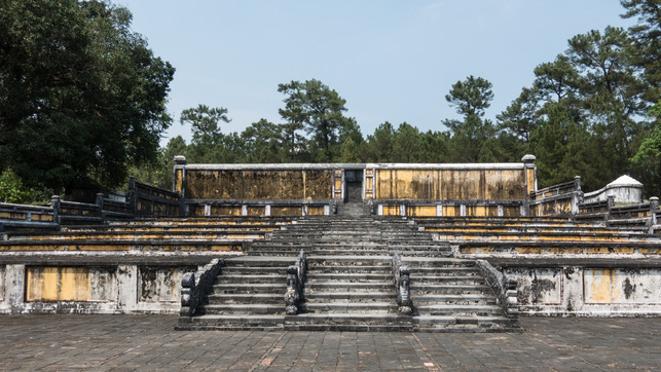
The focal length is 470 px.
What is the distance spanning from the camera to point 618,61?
49235mm

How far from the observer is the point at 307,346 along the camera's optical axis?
7220 millimetres

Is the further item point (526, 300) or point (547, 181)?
point (547, 181)

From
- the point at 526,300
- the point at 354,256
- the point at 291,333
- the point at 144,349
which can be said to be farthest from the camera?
the point at 354,256

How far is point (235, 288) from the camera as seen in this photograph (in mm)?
9964

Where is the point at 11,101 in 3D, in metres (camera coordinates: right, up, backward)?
(-15.84, 4.16, -23.96)

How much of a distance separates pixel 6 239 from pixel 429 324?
1465 centimetres

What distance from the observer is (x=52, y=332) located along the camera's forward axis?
8.24 m

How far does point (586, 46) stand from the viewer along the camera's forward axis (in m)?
51.5

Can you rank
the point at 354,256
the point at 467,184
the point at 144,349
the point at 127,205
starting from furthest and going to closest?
1. the point at 467,184
2. the point at 127,205
3. the point at 354,256
4. the point at 144,349

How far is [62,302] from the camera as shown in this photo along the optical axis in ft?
33.6

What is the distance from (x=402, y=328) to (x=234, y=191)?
21.3 metres

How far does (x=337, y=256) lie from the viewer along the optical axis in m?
12.2

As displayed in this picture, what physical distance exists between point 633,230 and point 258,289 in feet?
51.9

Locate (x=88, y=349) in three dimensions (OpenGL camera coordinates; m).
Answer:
(-3.60, -2.46, -6.92)

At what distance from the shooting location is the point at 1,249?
14.5 m

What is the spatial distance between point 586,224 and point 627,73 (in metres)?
36.0

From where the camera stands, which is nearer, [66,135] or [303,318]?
[303,318]

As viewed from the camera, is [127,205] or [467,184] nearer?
[127,205]

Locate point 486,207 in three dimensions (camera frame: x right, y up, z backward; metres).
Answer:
(9.16, -1.27, -27.16)

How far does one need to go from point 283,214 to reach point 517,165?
14.3 m

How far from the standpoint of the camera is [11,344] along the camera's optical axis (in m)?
7.23

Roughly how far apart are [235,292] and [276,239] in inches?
200
